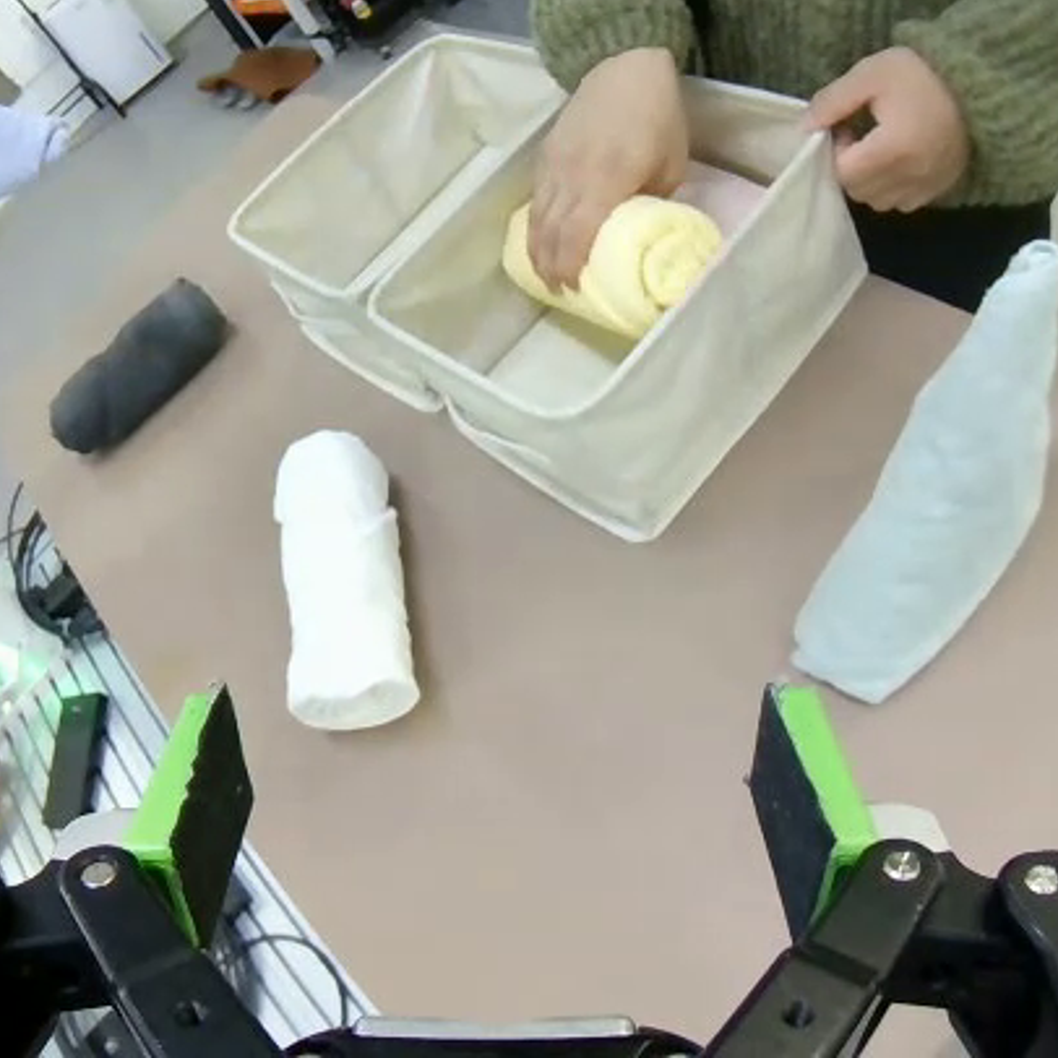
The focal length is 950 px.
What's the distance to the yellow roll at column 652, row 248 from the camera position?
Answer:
58 cm.
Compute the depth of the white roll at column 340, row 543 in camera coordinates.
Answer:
63 cm or so.
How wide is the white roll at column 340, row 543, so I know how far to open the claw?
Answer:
About 8 cm, judging by the image.
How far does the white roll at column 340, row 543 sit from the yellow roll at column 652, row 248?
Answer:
28 cm or so.
